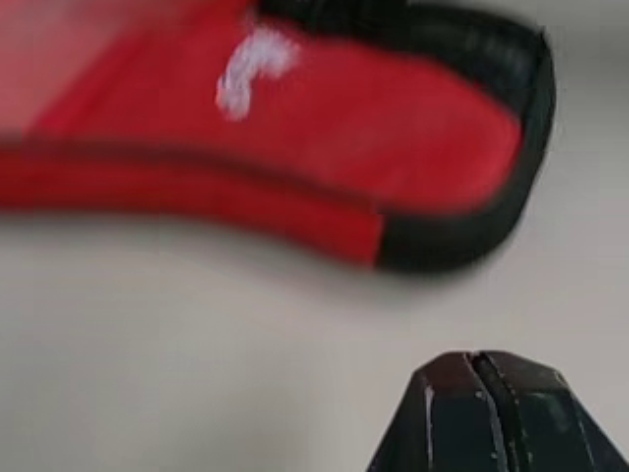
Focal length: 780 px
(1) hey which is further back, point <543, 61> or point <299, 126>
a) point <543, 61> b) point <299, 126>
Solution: a) point <543, 61>
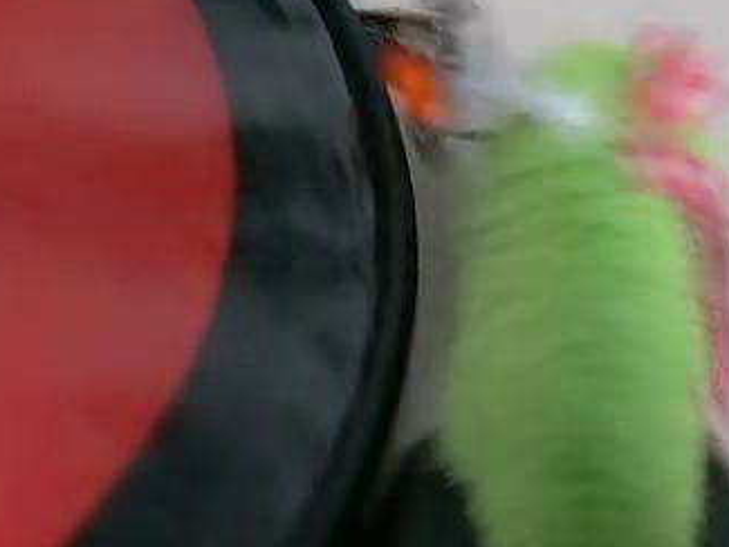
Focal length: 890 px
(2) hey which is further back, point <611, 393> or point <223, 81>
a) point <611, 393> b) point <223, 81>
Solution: b) point <223, 81>
